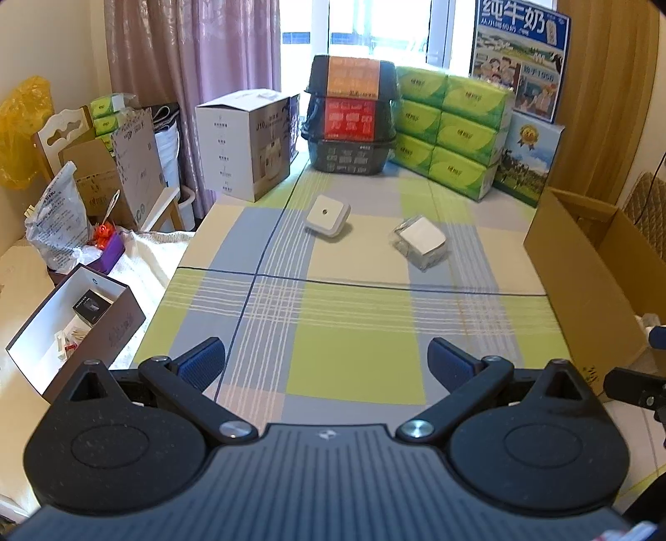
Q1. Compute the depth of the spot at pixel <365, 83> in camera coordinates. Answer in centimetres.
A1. 52.9 centimetres

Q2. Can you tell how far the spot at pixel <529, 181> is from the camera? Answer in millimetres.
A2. 596 millimetres

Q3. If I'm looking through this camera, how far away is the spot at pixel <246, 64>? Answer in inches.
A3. 48.4 inches

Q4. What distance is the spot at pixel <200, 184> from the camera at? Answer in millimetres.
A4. 1577 millimetres

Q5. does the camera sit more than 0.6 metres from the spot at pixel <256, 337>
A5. no

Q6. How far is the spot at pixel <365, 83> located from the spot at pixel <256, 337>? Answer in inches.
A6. 19.6 inches

